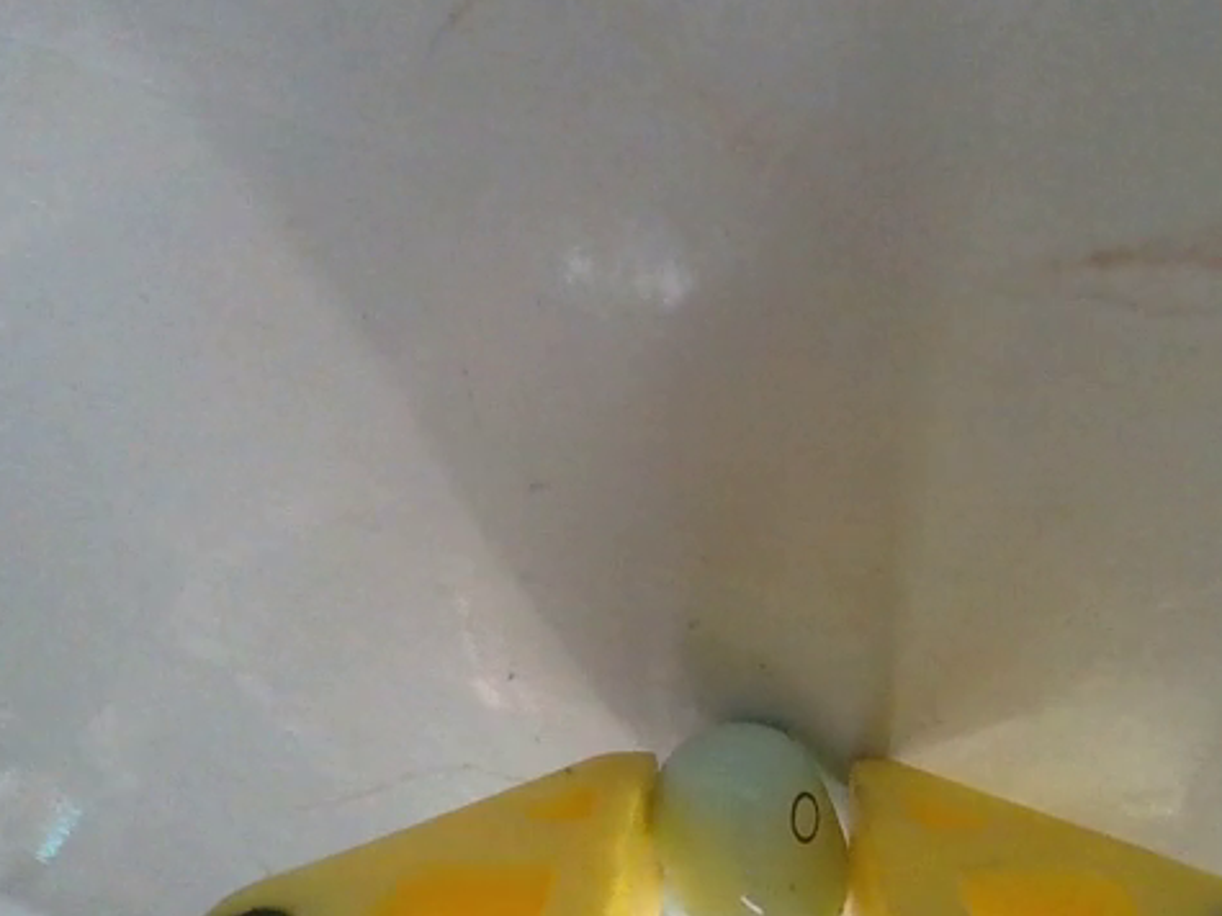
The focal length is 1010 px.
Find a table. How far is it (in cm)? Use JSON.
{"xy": [1081, 472], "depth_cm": 6.4}
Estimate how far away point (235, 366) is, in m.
0.09
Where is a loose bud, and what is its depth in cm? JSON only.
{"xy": [752, 842], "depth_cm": 8.0}
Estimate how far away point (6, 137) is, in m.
0.08
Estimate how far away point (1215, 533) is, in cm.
6.3
